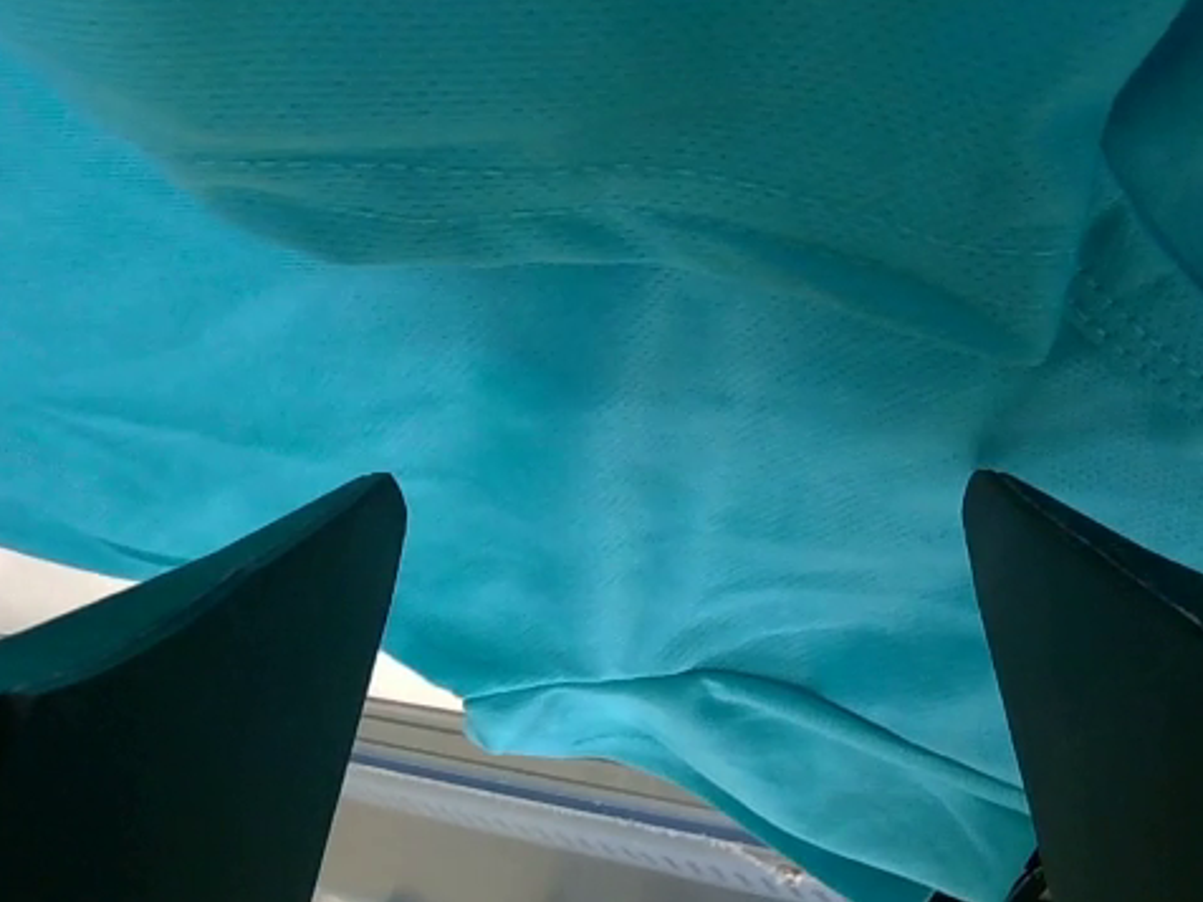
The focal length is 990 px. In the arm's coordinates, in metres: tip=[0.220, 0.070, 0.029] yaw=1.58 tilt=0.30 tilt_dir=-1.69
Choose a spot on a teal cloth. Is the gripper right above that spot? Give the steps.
Teal cloth: pixel (739, 155)
Going straight down, the gripper lands at: (716, 403)
Error right in the image: about 0.007 m
Error up in the image: about 0.059 m
Image right, in the arm's axes = (cos(yaw), sin(yaw)) = (cos(1.58), sin(1.58)) = (-0.009, 1.000)
Image up, in the arm's axes = (-sin(yaw), cos(yaw)) = (-1.000, -0.009)
Move = error right * image right + error up * image up = 0.007 * (-0.009, 1.000) + 0.059 * (-1.000, -0.009) = (-0.059, 0.006) m
New position = tip + move = (0.220, 0.070) + (-0.059, 0.006) = (0.161, 0.076) m
Length of the move = sqrt((-0.059)^2 + 0.006^2) = 0.059 m
Lined up (within 0.02 m)? 0.059 >= 0.02, so no
